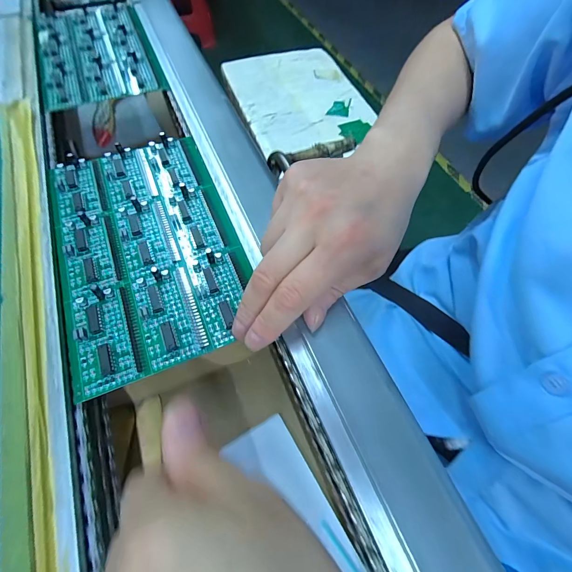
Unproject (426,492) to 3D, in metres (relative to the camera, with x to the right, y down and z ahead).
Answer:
(0.067, 0.099, 0.156)

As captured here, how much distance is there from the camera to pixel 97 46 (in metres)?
0.38

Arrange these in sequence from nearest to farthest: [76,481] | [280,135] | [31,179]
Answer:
[76,481] → [31,179] → [280,135]

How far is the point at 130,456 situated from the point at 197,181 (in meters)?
0.23

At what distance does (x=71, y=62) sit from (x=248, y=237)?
326 mm

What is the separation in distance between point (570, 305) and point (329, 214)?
135 mm

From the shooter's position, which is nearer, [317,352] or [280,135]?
[317,352]

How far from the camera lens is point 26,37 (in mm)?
396

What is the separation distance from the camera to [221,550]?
3.76 inches

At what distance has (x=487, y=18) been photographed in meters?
0.24

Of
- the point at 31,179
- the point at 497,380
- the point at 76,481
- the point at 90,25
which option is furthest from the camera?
the point at 90,25

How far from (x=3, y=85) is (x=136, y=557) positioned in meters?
0.43

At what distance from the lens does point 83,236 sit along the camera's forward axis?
0.799ft

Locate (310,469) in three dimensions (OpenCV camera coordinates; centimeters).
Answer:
(1.8, 13.3, 23.7)

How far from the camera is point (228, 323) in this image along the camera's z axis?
210 mm

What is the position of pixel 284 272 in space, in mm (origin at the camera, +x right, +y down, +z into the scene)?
(-1, -7, 174)

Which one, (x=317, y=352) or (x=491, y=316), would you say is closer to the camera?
(x=317, y=352)

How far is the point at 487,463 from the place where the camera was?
24.0 centimetres

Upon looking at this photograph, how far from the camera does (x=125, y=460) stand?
252mm

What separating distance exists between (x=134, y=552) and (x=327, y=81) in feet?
3.10

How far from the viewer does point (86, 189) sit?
0.881 ft

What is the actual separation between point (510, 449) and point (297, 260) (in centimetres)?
17.0

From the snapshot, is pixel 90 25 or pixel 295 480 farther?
pixel 90 25
